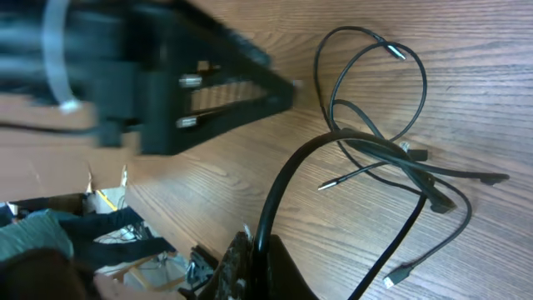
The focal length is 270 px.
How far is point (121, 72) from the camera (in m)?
0.117
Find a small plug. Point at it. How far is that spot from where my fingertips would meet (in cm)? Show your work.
Where the fingertips would meet: pixel (263, 247), depth ≈ 9.5 cm
Small plug: pixel (400, 272), depth ≈ 35.7 cm
Forward = object depth − fingertip depth = 35.7 − 9.5 = 26.2 cm
Right of the fingertips ≈ 18.3 cm
Down from the fingertips ≈ 13.0 cm
Total distance = √(forward² + right² + down²) = √(26.2² + 18.3² + 13.0²) = 34.5 cm
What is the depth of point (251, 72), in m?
0.138
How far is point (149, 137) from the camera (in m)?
0.128
